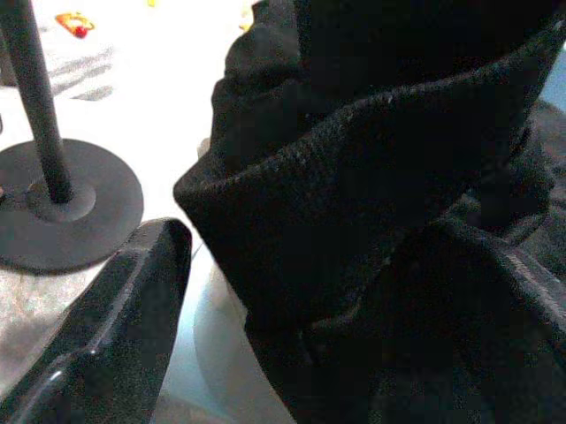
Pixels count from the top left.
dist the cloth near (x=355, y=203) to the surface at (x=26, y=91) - 0.549 metres
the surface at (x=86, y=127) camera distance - 0.767 metres
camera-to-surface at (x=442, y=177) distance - 0.071 metres
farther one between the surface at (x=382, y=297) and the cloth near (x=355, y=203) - the surface at (x=382, y=297)
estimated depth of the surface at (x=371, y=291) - 0.096 metres
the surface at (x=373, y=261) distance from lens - 0.085 metres
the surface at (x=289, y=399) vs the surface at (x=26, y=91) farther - the surface at (x=26, y=91)
